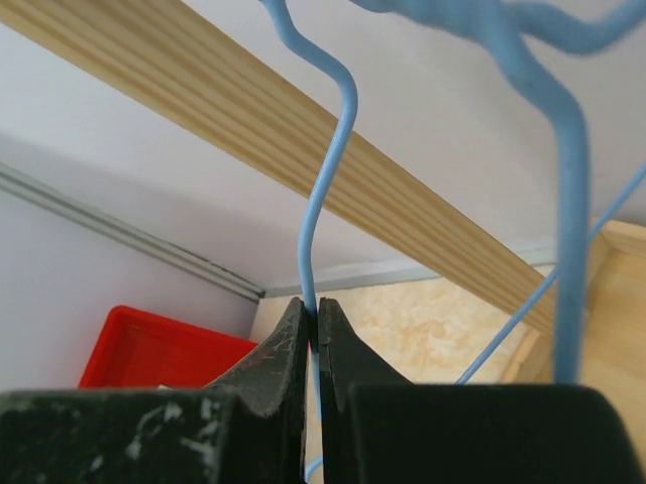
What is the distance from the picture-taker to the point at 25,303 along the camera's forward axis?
2.357 ft

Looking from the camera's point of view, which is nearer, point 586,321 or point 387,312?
point 586,321

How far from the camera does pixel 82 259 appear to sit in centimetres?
78.6

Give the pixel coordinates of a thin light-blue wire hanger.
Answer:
[307, 257]

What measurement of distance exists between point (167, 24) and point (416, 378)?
537mm

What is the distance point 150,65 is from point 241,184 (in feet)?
1.40

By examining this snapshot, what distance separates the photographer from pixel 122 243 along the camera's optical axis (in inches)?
32.87

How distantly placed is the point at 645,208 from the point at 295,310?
484 mm

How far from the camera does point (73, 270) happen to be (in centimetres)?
77.4

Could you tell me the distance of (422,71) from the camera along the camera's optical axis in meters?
0.38

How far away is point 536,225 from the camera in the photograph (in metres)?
0.55

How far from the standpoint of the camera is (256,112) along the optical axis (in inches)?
8.68

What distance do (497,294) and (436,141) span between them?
0.17m

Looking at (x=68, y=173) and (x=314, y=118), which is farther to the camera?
(x=68, y=173)

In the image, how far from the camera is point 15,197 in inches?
28.78

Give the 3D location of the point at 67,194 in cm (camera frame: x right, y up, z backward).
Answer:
(-44.5, 8.3, -76.1)

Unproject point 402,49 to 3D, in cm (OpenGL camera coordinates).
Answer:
(6.7, 16.2, -36.6)
